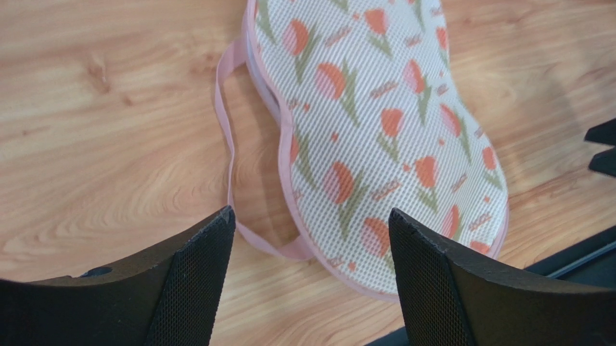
L/R offset to the bag located at (386, 148) from the tips?
=> 0.054 meters right
Relative to the TCP, is the pink edging located at (249, 25) off to the right?
=> Nope
How far ahead of your fingertips is the pink edging located at (249, 25), counting only the way the gripper faces?
=> Roughly 0.162 meters
How much more forward travel do the fingers need to be level with the bag located at (386, 148)?
=> Roughly 0.080 meters
